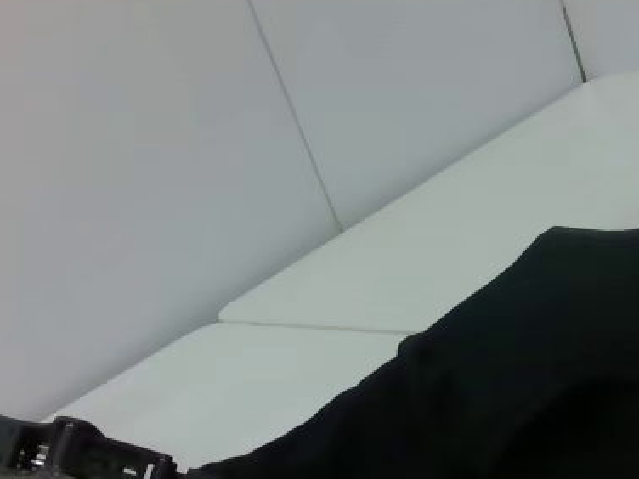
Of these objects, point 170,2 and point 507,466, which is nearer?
point 507,466

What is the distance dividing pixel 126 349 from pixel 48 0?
292mm

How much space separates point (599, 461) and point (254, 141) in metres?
0.581

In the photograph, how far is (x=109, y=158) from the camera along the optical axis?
0.885 meters

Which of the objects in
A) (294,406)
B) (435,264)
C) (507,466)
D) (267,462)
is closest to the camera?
(507,466)

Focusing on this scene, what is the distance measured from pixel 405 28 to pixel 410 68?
41 millimetres

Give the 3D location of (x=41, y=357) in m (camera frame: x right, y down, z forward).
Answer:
(-0.227, 0.097, 0.851)

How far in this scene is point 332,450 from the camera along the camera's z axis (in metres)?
0.541

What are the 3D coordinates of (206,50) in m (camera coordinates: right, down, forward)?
(-0.100, -0.168, 0.938)

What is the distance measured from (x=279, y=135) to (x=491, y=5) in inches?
12.41

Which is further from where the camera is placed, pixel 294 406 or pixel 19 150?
pixel 19 150

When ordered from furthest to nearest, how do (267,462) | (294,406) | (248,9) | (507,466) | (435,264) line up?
(248,9) > (435,264) > (294,406) > (267,462) > (507,466)

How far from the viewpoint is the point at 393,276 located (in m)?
0.826

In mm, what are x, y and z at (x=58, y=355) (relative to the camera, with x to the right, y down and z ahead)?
(-215, 97, 858)

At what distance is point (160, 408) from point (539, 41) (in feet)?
2.177

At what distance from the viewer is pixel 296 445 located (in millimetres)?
565

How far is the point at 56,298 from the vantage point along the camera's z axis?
859 millimetres

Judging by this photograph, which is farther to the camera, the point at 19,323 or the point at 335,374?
the point at 19,323

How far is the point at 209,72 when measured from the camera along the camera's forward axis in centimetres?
93.9

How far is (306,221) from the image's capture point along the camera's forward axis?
3.285 ft

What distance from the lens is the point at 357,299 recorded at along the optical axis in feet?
2.647

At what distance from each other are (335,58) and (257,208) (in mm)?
172

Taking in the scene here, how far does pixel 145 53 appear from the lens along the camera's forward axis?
90.4 cm
